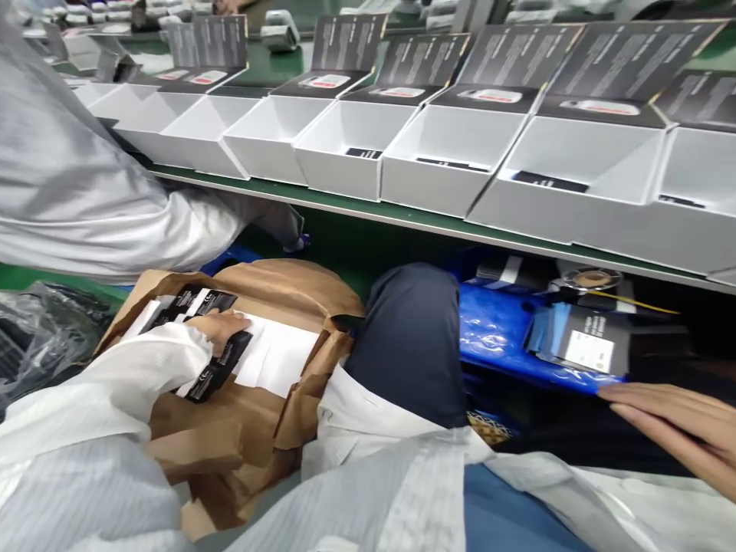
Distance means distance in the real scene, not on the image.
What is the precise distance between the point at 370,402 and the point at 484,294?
32.3cm

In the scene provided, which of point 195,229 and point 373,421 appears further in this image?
point 195,229

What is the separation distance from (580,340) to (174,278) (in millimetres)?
726

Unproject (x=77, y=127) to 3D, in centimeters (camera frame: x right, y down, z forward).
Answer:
(-38.5, -26.1, 25.7)

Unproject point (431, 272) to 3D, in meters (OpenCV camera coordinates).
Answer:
(0.090, -0.007, 0.367)

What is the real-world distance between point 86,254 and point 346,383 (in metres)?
0.536

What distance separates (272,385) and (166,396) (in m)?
0.207

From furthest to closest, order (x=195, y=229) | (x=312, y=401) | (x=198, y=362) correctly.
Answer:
(x=195, y=229), (x=312, y=401), (x=198, y=362)

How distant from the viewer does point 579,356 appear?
1.234ft

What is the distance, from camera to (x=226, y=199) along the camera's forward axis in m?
0.562

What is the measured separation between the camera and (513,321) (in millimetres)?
466

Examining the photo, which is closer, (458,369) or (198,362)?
(198,362)

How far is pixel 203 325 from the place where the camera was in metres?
0.348

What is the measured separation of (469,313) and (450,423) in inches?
9.00

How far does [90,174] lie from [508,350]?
2.439 feet

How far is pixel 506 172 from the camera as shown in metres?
0.342

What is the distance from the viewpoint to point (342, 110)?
1.054ft

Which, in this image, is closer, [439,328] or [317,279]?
[439,328]

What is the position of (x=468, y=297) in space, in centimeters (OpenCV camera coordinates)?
(18.7, 5.3, 48.8)

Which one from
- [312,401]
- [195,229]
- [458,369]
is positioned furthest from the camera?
[195,229]

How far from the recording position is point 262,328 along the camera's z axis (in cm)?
51.8

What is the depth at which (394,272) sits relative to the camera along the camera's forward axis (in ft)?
1.256

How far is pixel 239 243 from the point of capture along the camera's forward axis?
94.6 cm
